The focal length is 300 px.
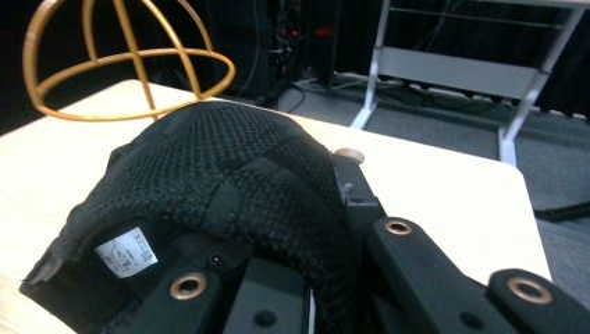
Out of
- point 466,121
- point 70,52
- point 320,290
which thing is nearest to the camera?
point 320,290

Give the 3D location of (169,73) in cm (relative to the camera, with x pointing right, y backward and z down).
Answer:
(-64.9, -156.1, -48.5)

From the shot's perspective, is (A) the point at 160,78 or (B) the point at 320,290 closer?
(B) the point at 320,290

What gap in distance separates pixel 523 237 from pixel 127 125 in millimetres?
622

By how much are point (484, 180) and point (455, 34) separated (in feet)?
5.13

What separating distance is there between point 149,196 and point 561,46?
68.12 inches

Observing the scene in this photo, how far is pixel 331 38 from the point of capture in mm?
1617

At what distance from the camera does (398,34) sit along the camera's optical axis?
5.627ft

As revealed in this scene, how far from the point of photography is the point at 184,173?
0.07 metres

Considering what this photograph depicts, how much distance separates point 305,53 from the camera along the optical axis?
2.12 m

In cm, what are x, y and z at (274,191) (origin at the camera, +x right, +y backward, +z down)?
(-0.4, -6.6, 0.5)

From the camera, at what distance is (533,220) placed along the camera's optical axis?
0.38 meters

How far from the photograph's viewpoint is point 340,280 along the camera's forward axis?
67 mm

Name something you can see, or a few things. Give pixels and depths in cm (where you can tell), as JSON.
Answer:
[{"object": "knitted cap", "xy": [223, 188], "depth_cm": 6.5}, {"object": "white label", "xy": [125, 253]}]

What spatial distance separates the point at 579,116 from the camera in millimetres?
1766

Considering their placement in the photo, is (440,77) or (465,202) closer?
(465,202)

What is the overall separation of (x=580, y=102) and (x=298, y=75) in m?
1.69

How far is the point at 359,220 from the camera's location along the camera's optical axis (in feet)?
0.27
